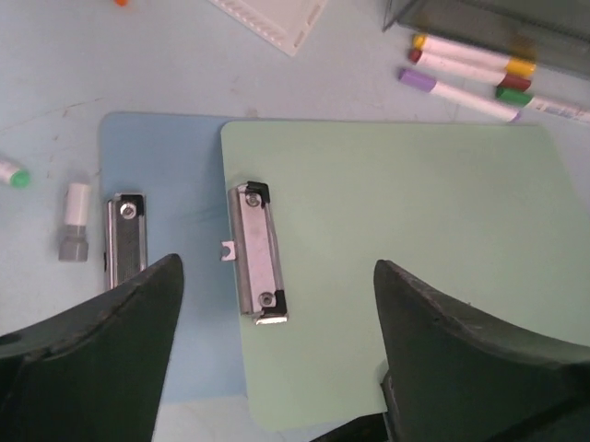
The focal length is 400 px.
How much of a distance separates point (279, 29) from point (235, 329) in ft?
0.797

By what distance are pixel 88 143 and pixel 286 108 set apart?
0.501 feet

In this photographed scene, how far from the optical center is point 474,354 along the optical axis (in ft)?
0.242

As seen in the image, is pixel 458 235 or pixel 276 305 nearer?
pixel 276 305

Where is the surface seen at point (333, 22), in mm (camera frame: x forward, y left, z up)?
(334, -32, 167)

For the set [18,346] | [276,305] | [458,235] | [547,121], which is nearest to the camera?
[18,346]

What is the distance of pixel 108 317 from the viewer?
9.0 cm

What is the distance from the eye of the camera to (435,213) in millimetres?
355

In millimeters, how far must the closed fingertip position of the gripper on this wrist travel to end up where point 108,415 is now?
77

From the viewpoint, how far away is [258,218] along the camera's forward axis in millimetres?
268

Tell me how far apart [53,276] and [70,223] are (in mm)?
43

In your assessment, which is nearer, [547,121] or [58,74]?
[58,74]

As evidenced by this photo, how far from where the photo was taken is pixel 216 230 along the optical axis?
0.305 meters

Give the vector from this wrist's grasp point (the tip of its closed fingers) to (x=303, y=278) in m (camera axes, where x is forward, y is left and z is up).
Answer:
(0.166, -0.013, -0.027)

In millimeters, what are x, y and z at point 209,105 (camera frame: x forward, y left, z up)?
(307, 67, 90)

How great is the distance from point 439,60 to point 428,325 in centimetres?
31.6

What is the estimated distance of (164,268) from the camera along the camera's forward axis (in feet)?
0.430

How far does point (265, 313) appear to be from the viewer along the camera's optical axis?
9.72 inches

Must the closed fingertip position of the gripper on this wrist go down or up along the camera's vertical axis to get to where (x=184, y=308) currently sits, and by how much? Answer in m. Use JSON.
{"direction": "down", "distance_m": 0.048}

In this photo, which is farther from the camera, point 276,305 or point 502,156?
point 502,156

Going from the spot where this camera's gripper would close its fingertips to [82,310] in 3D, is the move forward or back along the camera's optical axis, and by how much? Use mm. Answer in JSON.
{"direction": "back", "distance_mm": 53}

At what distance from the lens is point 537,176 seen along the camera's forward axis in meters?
0.384

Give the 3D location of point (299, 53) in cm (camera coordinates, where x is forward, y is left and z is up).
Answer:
(32.6, -0.3, 13.8)

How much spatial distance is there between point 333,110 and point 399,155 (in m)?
0.070

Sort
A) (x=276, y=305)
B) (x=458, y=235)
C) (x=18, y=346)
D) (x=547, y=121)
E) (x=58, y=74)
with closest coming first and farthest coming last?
(x=18, y=346), (x=276, y=305), (x=58, y=74), (x=458, y=235), (x=547, y=121)

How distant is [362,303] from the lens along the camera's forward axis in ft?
1.075

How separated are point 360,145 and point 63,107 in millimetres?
232
